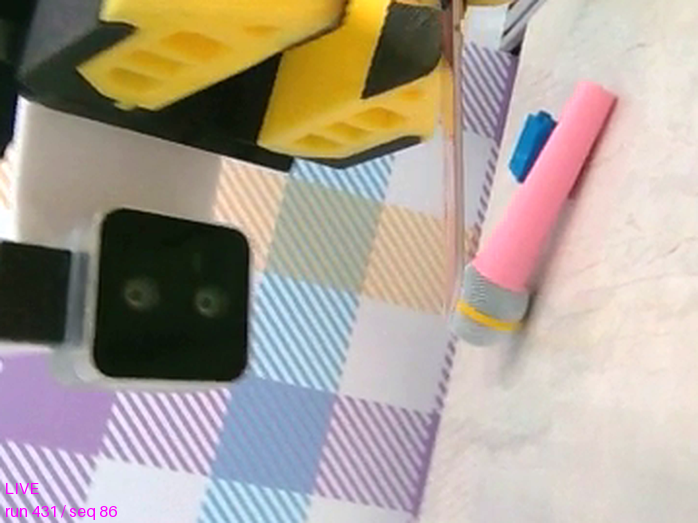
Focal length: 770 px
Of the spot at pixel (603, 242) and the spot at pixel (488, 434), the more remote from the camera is the spot at pixel (488, 434).
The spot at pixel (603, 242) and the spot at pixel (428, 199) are 32.1 cm apart.
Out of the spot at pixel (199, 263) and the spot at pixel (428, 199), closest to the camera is the spot at pixel (199, 263).
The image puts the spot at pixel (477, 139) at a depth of 71.9 cm.
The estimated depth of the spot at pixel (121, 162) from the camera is 20.4 cm.
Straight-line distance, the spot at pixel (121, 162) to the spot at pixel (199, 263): 3.3 cm.
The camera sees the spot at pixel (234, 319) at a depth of 20.1 cm.
